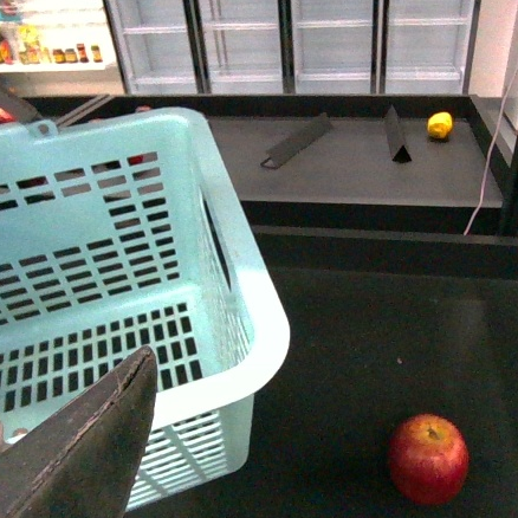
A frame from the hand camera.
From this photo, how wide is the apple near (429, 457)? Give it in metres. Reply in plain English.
The width of the apple near (429, 457) is 0.080 m.
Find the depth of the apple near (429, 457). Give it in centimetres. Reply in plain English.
The camera is separated from the apple near (429, 457) by 45.3 cm.
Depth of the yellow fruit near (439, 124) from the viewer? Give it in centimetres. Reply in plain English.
In camera coordinates, the yellow fruit near (439, 124) has a depth of 128.1 cm.
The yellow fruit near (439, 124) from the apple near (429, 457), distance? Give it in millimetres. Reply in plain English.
The yellow fruit near (439, 124) and the apple near (429, 457) sit about 1027 mm from each other.
